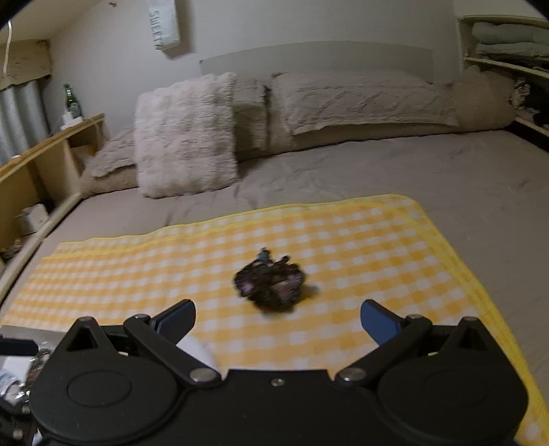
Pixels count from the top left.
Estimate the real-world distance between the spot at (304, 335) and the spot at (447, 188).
49.3 centimeters.
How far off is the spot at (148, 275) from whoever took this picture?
44.2 centimeters.
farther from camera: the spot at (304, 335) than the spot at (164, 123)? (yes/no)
No.
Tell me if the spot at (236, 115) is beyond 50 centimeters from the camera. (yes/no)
Yes.
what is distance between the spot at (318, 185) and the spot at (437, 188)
29.6 centimeters.
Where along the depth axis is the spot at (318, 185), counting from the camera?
60.8 centimeters.
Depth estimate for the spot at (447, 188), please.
51.2 centimeters.
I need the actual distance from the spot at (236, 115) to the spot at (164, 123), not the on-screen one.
24.7 centimeters.
